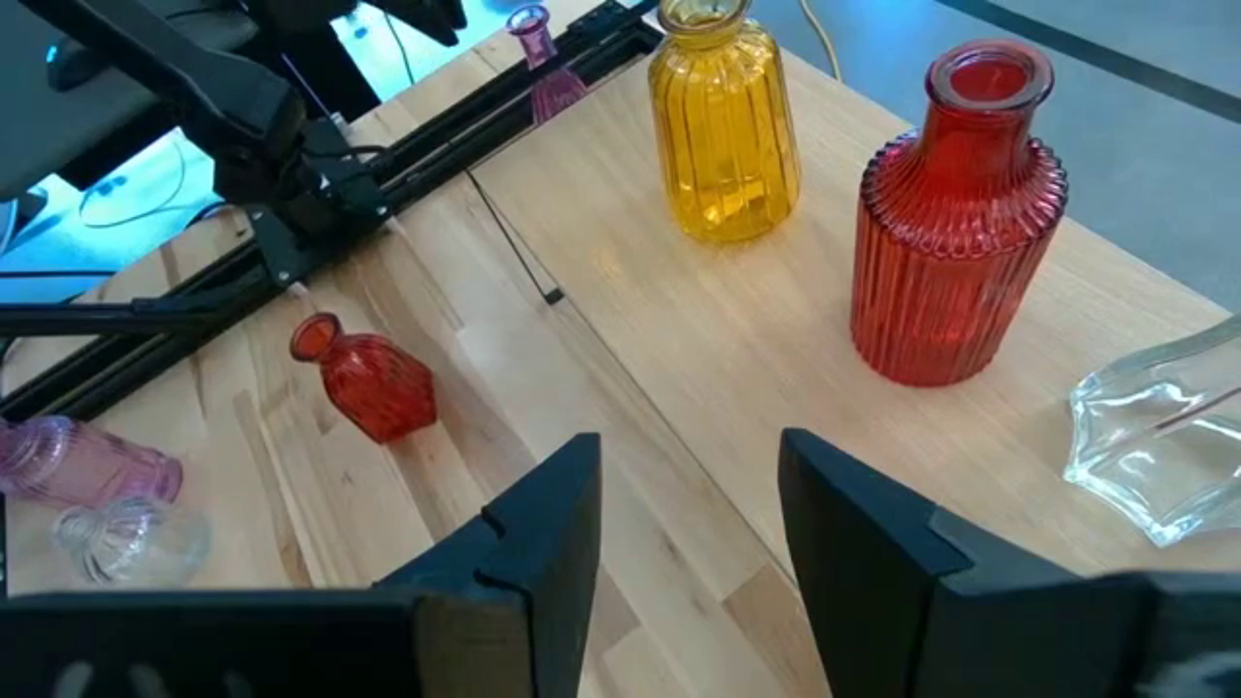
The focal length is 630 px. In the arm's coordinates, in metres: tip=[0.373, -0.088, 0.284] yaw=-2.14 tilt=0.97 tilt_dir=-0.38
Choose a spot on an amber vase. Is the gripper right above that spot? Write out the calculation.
Amber vase: at (728, 125)
Going straight down, the gripper lands at: (794, 668)
Gap right in the image ≈ 0.010 m (measured in the arm's xy plane; from this camera angle, the point appears left of the landing spot)
Gap up in the image ≈ 0.177 m
Image right, in the arm's axes = (cos(yaw), sin(yaw)) = (cos(-2.14), sin(-2.14)) = (-0.539, -0.842)
Image up, in the arm's axes = (-sin(yaw), cos(yaw)) = (0.842, -0.539)
Move = gap right · image right + gap up · image up = 0.010 · (-0.539, -0.842) + 0.177 · (0.842, -0.539) = (0.144, -0.104) m
Goal = tip + move = (0.373, -0.088) + (0.144, -0.104) = (0.517, -0.192) m
Length of the move = √(0.144² + (-0.104)²) = 0.178 m
Lined up (within 0.02 m)? 0.178 ≥ 0.02, so no
